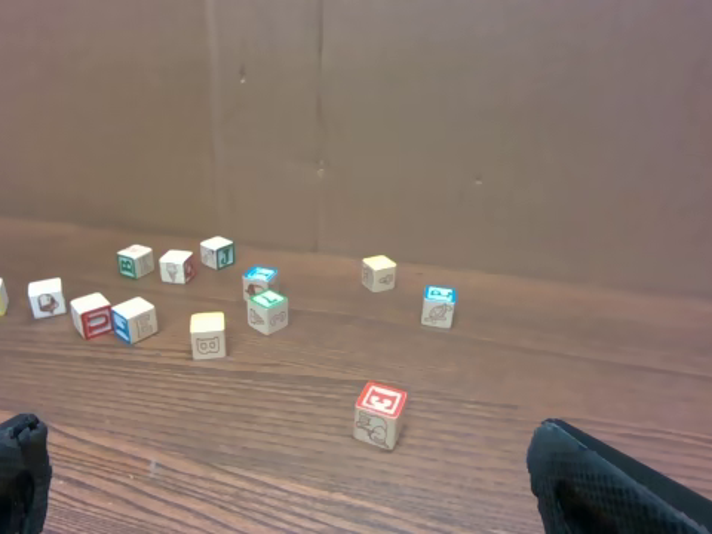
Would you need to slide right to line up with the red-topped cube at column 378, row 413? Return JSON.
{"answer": true}

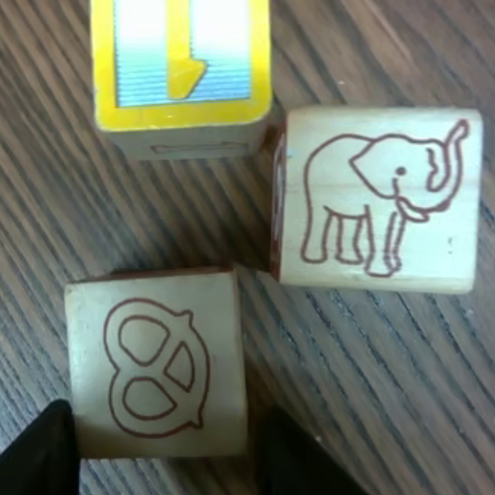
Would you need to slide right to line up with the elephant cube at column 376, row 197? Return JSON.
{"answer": true}

